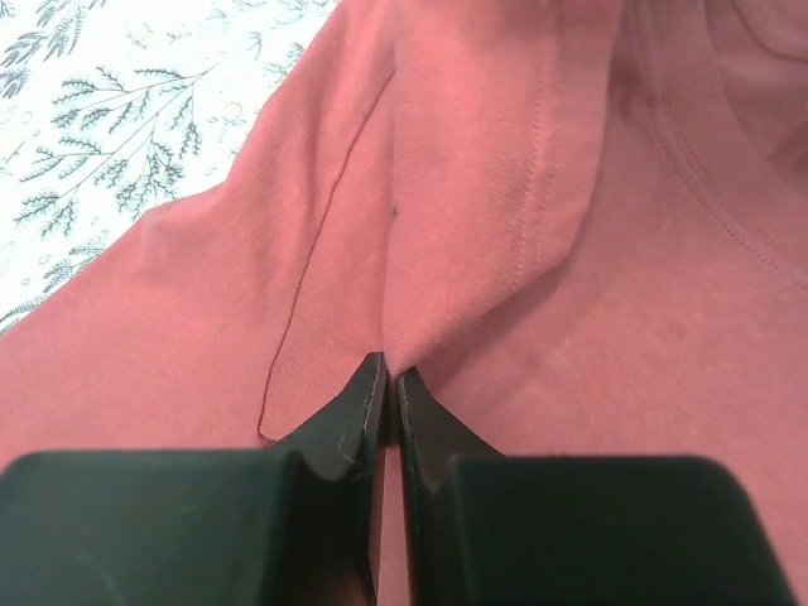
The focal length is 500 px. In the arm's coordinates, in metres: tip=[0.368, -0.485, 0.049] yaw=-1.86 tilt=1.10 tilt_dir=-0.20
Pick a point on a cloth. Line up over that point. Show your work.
Cloth: pixel (562, 230)
Spot straight below the gripper: (404, 374)
Gap right in the image ≈ 0.053 m
Gap up in the image ≈ 0.040 m
Image right, in the arm's axes = (cos(yaw), sin(yaw)) = (cos(-1.86), sin(-1.86)) = (-0.285, -0.958)
Image up, in the arm's axes = (-sin(yaw), cos(yaw)) = (0.958, -0.285)
Move = gap right · image right + gap up · image up = 0.053 · (-0.285, -0.958) + 0.040 · (0.958, -0.285) = (0.023, -0.062) m
Goal = tip + move = (0.368, -0.485) + (0.023, -0.062) = (0.391, -0.547) m
Length of the move = √(0.023² + (-0.062)²) = 0.066 m
Lined up before the move (within 0.02 m)? 0.066 ≥ 0.02, so no
